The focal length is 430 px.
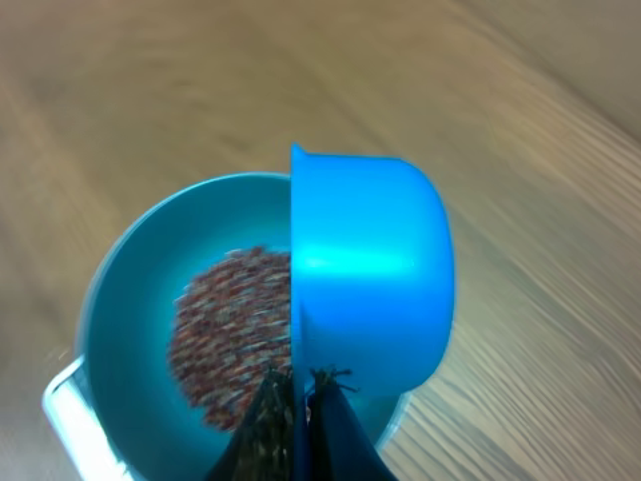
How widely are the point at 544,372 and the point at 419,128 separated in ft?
0.688

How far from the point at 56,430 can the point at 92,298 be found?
13.8 cm

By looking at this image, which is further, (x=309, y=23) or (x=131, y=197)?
(x=309, y=23)

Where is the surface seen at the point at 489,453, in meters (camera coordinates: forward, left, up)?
(0.288, -0.112, -0.141)

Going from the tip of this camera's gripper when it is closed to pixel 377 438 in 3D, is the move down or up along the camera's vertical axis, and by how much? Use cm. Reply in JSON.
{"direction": "down", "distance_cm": 5.6}

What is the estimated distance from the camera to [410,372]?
10.9cm

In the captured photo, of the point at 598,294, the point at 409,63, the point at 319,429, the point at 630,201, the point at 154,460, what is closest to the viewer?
the point at 319,429

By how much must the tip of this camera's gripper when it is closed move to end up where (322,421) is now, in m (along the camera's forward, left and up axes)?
(-0.025, -0.003, 0.005)

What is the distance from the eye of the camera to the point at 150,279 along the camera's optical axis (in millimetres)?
257

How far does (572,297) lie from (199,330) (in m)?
0.267

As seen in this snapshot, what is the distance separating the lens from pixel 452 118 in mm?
371

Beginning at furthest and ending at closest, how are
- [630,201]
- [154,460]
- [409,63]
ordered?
[409,63] > [630,201] > [154,460]

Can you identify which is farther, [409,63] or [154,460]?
[409,63]

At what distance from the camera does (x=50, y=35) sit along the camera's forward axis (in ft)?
1.311

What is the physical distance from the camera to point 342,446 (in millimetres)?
62

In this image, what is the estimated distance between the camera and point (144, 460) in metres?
0.204

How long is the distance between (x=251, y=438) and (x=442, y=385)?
265mm

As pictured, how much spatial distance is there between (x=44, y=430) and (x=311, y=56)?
1.189 feet

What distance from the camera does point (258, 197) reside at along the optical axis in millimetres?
255

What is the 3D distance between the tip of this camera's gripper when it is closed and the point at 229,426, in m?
0.183

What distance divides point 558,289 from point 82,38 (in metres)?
0.467

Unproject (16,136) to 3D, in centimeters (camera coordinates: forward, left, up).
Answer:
(36.4, 26.2, 8.9)

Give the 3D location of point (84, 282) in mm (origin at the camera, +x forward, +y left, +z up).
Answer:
(324, 179, -32)

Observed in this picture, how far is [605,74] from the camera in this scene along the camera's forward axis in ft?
1.166

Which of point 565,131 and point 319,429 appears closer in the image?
point 319,429

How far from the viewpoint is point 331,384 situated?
0.085 meters

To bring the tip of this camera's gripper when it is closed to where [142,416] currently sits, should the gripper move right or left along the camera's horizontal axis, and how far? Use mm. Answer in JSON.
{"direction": "left", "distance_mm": 93}
